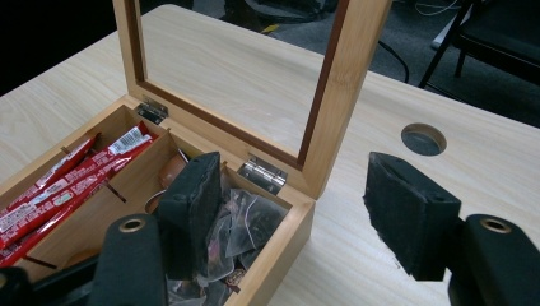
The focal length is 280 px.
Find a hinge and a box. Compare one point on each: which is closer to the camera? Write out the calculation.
Hinge: at (262, 175), depth ~ 22.3 cm
Box: at (194, 129), depth ~ 25.4 cm
Depths: 22.3 < 25.4
Closer to the camera: hinge
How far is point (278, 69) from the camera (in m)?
0.19
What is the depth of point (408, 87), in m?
0.38
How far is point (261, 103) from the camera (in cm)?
21.1
